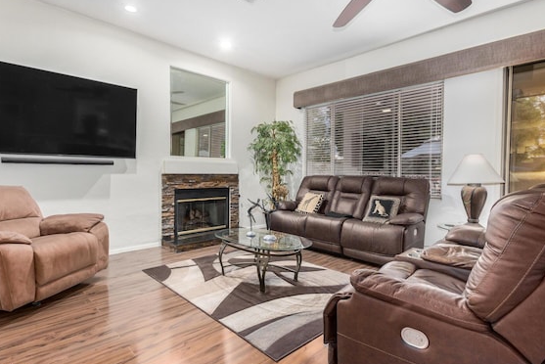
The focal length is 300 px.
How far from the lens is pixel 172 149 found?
14.7 feet

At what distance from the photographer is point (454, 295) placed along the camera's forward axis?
121 cm

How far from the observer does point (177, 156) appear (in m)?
4.53

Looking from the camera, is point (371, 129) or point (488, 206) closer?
point (488, 206)

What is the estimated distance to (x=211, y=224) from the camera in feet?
16.1

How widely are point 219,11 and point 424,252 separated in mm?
3223

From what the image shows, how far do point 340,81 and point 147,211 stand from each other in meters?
3.50

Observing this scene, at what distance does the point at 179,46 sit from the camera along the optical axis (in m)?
4.40

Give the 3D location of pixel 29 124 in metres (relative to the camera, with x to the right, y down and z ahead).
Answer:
(-2.50, -0.59, 3.12)

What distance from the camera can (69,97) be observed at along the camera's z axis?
11.1 feet

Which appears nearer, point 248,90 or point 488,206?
point 488,206

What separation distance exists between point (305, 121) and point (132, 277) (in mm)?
3766

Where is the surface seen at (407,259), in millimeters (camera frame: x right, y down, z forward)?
(972, 559, 2165)

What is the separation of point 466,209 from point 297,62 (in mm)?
3334

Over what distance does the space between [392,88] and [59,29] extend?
4.16 meters

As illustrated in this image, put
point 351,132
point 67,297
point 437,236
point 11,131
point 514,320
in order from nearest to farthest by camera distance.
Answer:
point 514,320 < point 67,297 < point 11,131 < point 437,236 < point 351,132

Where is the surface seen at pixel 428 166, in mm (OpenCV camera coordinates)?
(2052, -202, 3956)

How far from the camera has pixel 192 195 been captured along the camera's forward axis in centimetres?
459

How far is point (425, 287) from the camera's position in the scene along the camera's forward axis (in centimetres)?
128

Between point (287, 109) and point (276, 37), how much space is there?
178 cm

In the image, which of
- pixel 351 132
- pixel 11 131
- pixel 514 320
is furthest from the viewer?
pixel 351 132

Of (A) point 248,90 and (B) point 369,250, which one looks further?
(A) point 248,90

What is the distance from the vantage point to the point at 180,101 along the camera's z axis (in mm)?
4642
